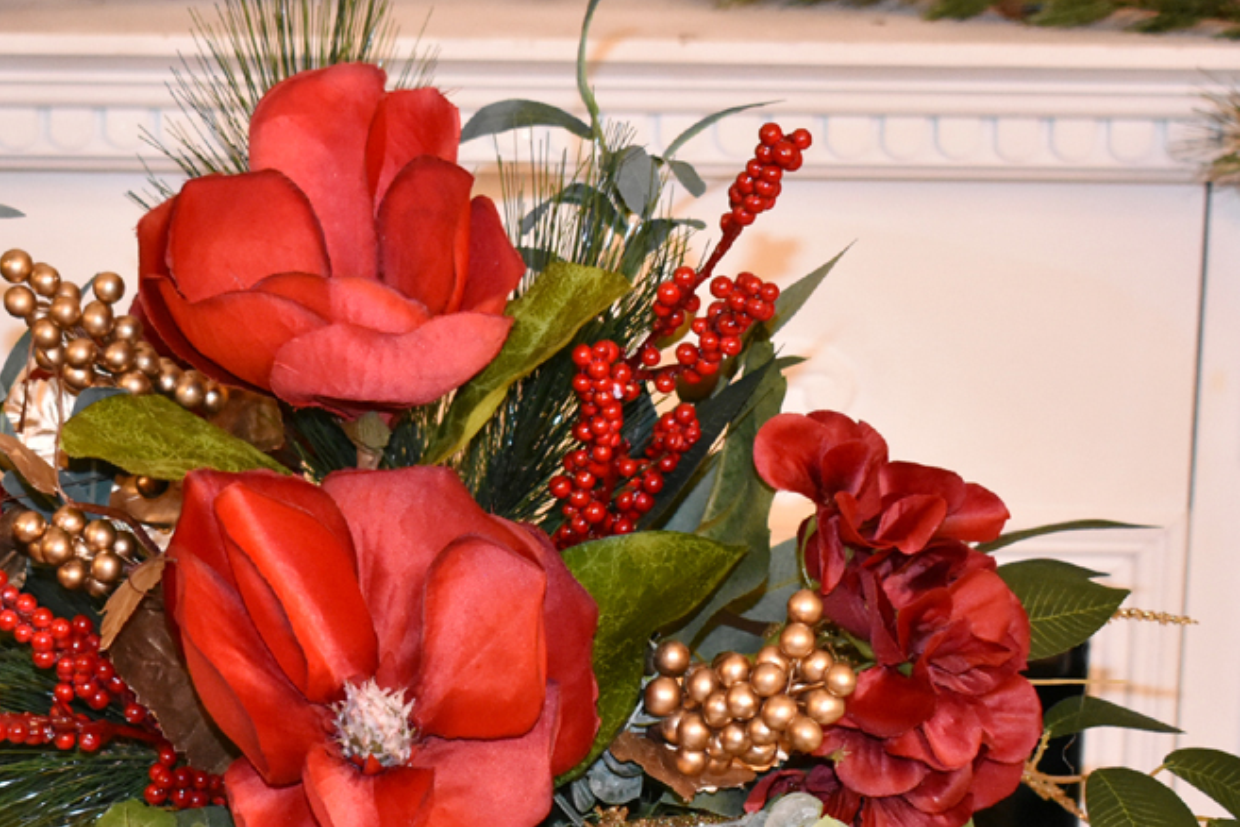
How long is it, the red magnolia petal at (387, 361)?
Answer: Best guess, 9.3 centimeters.
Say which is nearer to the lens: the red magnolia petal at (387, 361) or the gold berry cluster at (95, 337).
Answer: The red magnolia petal is in front.
